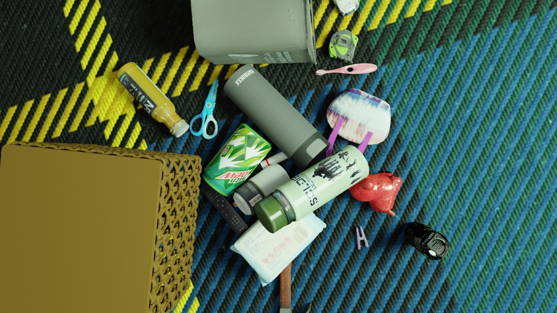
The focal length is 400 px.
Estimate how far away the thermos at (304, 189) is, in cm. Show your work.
Opposite edges: (259, 221), (364, 156)
Physical span parallel to the image plane ≈ 23.8 cm
Span in the image = √((364 − 259)² + (221 − 156)²) = 123 px
Distance from the camera = focal length × physical span / span in the image = 400 × 23.8 / 123 = 77.4 cm
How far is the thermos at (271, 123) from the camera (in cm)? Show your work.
Opposite edges: (232, 74), (318, 160)
Physical span parallel to the image plane ≈ 25.3 cm
Span in the image = √((318 − 232)² + (160 − 74)²) = 122 px
Distance from the camera = focal length × physical span / span in the image = 400 × 25.3 / 122 = 83.0 cm
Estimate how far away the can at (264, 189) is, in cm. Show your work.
Opposite edges: (238, 208), (281, 166)
Physical span parallel to the image plane ≈ 12.7 cm
Span in the image = √((281 − 238)² + (208 − 166)²) = 60 px
Distance from the camera = focal length × physical span / span in the image = 400 × 12.7 / 60 = 84.7 cm
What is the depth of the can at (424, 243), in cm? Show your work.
Opposite edges: (407, 226), (447, 254)
Physical span parallel to the image plane ≈ 9.9 cm
Span in the image = √((447 − 407)² + (254 − 226)²) = 49 px
Distance from the camera = focal length × physical span / span in the image = 400 × 9.9 / 49 = 80.8 cm
